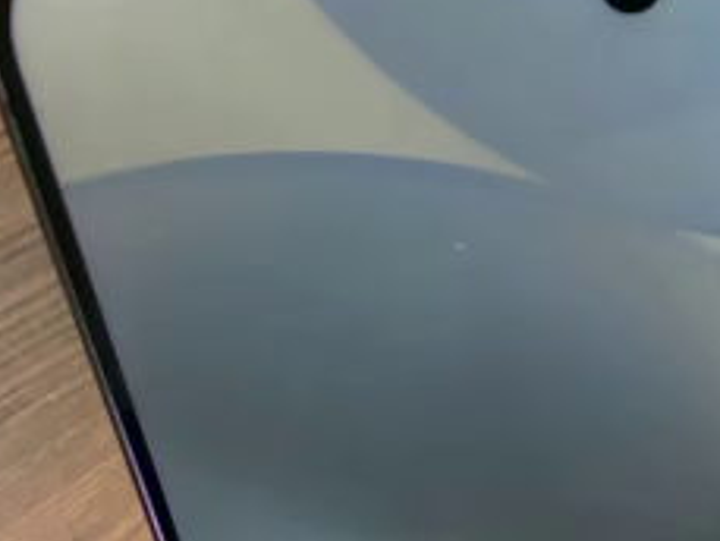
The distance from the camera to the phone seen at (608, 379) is 7 cm.
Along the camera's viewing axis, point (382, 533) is 8 cm out.
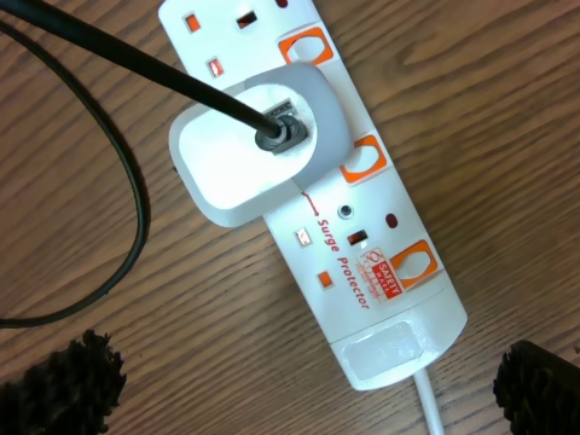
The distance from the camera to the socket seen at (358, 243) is 18 cm.
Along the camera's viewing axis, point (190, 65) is 18 cm out.
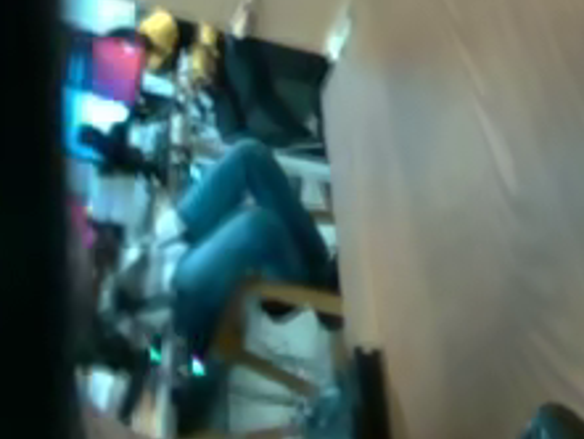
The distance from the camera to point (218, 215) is 236 cm.
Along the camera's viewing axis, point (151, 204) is 280 cm out.
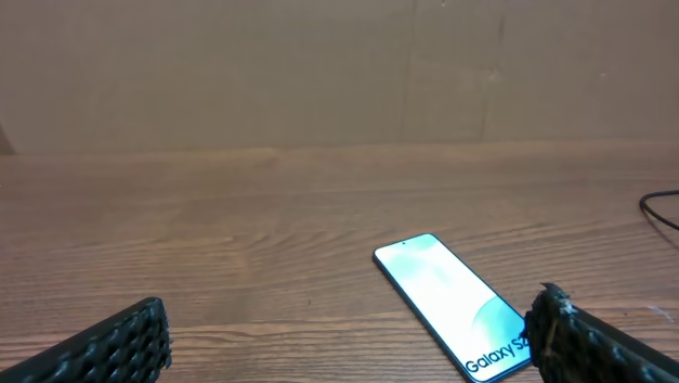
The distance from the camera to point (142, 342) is 8 cm.
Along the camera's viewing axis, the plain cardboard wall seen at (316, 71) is 56 cm out.
